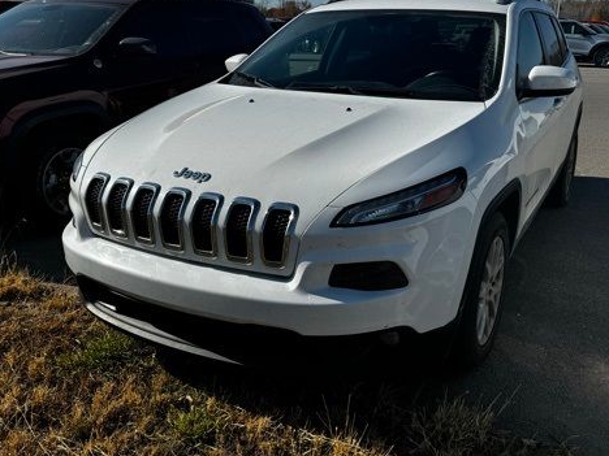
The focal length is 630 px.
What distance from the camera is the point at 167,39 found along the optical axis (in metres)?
5.63

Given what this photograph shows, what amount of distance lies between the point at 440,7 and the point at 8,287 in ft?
9.77

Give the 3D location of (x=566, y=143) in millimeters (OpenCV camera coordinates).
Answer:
(2045, -659, 4780)

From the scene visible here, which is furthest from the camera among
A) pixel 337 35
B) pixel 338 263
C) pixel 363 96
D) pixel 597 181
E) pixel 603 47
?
pixel 603 47

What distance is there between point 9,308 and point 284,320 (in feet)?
6.68

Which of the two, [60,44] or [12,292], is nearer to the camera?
[12,292]

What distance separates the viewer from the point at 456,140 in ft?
8.27

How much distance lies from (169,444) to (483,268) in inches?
56.2

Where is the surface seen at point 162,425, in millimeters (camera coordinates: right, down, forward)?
(-571, 796, 2619)

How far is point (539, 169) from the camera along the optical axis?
3.63 meters

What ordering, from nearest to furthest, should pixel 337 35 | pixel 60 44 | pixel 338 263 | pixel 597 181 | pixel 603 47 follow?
pixel 338 263 < pixel 337 35 < pixel 60 44 < pixel 597 181 < pixel 603 47

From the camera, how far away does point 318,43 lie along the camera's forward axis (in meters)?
3.99

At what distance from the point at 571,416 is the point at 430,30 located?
2.16 meters

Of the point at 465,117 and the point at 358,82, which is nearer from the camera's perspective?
the point at 465,117

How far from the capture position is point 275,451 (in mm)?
2459

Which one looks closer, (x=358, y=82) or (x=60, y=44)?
(x=358, y=82)

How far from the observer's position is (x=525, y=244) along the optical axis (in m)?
4.54

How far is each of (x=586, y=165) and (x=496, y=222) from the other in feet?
16.6

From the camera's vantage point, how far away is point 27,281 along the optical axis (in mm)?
3840

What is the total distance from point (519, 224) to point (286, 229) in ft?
5.22

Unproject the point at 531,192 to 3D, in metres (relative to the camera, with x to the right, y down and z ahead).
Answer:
(1.28, -0.20, 3.49)

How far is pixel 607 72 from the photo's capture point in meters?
21.5

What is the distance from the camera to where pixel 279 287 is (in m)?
2.22
